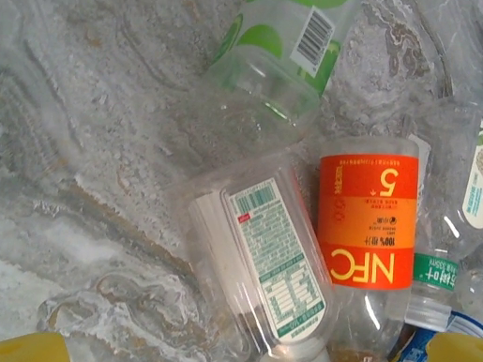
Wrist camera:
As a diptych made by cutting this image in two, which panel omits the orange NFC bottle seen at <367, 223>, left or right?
left
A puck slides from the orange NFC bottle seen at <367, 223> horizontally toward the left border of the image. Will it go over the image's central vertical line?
yes
